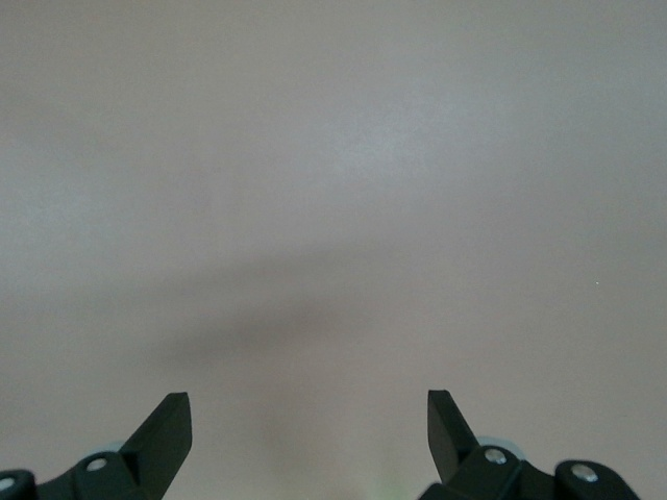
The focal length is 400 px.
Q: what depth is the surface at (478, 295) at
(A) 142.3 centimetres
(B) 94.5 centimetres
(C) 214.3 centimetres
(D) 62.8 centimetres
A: D
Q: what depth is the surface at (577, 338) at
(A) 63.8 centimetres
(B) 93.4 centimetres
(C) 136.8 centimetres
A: A
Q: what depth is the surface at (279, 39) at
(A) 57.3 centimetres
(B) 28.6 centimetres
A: A
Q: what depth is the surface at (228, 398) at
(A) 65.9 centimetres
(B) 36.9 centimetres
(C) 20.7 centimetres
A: A
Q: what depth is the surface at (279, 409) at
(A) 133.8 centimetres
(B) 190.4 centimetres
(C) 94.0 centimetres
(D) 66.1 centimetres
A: D
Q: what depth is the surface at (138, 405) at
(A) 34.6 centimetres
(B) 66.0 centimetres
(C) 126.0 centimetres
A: B
